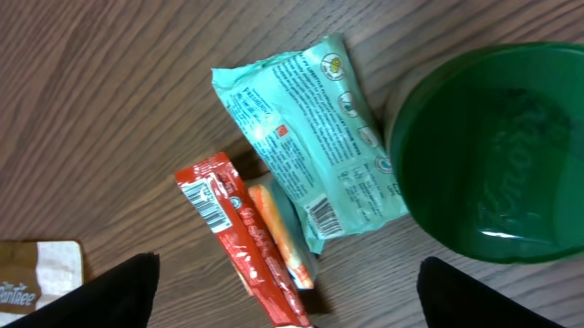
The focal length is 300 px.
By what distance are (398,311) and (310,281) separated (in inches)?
2.79

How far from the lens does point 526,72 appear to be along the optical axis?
0.251ft

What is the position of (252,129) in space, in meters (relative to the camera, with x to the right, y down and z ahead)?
(-0.021, -0.018, 0.166)

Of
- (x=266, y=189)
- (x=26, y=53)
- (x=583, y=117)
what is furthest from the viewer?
(x=26, y=53)

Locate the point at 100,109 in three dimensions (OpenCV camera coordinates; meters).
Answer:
(-0.139, -0.039, 0.217)

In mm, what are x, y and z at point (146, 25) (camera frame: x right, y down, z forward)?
(-92, -88, 188)

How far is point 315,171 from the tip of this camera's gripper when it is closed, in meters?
0.077

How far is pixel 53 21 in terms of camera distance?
0.205 m

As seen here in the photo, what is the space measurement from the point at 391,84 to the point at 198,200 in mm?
127

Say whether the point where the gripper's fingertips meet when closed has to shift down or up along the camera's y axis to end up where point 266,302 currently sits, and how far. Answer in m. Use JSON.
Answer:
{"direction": "down", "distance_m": 0.055}

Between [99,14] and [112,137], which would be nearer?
[99,14]

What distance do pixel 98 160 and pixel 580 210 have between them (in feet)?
0.908

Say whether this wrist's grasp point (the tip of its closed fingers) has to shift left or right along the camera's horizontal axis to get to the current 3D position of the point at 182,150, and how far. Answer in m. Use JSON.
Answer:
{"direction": "left", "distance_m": 0.075}

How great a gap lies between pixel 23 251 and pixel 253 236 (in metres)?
0.268

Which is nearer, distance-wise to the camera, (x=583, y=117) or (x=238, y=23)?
(x=583, y=117)

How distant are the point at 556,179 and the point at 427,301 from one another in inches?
1.99

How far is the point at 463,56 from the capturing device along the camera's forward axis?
9.4 cm

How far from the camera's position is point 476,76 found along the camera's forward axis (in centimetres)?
7.9

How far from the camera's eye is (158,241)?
9.49 inches

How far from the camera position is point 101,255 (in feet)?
0.863

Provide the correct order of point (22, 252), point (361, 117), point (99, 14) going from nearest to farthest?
point (361, 117) < point (99, 14) < point (22, 252)

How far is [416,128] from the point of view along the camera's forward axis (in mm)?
87

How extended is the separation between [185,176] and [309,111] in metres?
0.079

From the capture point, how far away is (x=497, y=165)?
85 mm

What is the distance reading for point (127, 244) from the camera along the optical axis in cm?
25.1

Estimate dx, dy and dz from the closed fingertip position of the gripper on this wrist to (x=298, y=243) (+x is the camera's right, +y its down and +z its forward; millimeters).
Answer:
(6, 15, 88)

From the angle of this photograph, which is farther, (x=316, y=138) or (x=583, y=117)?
(x=316, y=138)
